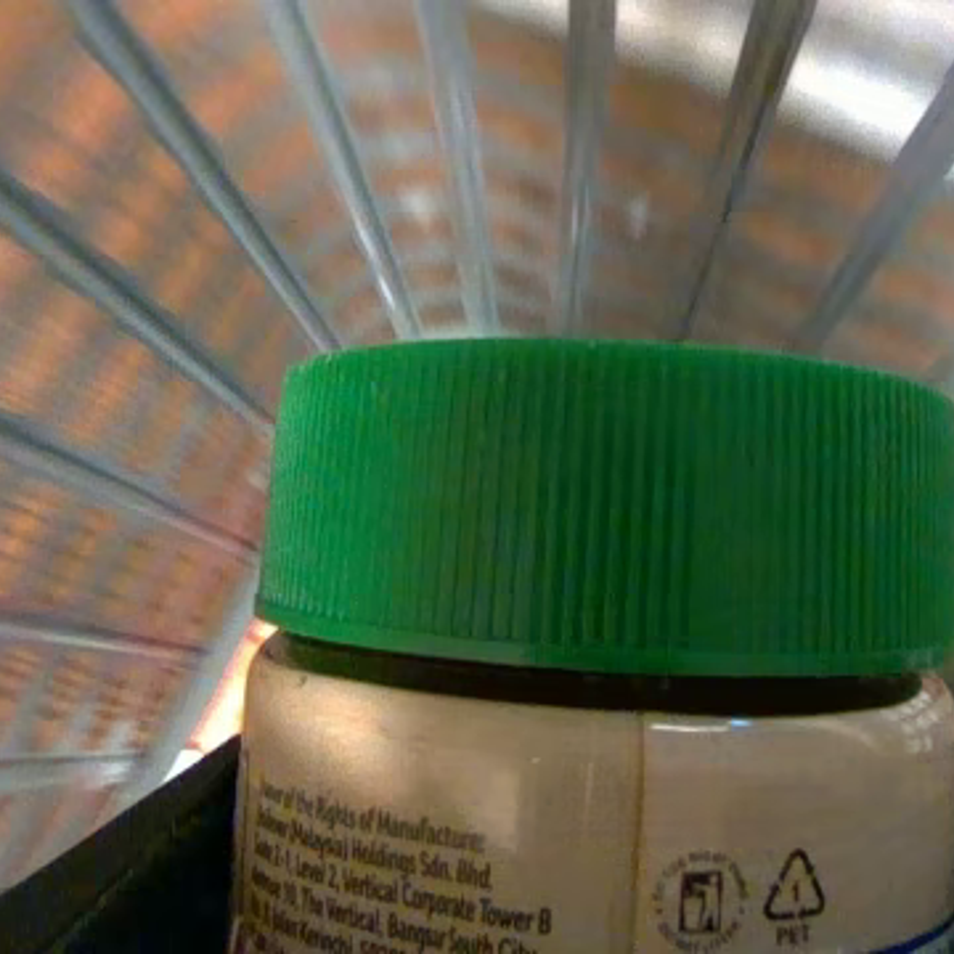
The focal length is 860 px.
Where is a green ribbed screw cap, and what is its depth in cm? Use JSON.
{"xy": [571, 504], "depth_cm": 6.3}
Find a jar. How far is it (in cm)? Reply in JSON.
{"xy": [600, 714], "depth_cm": 6.2}
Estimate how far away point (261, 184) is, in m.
0.20
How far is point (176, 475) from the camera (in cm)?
22.2
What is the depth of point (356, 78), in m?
0.19
